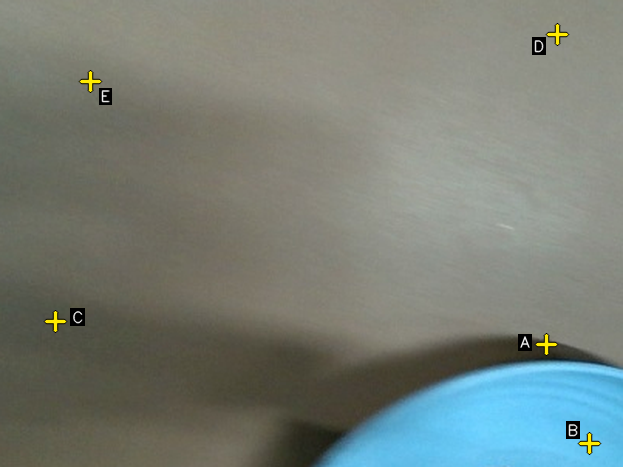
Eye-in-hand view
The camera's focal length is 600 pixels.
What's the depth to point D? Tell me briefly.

Approximately 20.0 centimeters.

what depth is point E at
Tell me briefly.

19.5 centimeters or so.

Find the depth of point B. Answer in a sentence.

I'd estimate 20.9 centimeters.

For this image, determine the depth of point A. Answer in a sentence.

I'd estimate 21.2 centimeters.

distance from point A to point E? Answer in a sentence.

My estimate is 18.0 centimeters.

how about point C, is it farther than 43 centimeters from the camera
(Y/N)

N

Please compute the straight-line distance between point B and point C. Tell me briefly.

Best guess: 19.3 centimeters.

